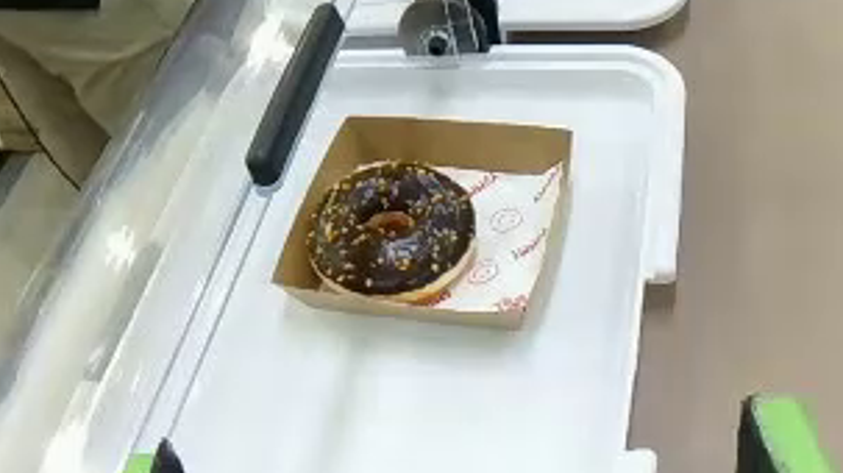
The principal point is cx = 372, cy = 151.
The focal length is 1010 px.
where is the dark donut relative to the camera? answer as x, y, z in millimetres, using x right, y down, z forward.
[13, 45, 549]

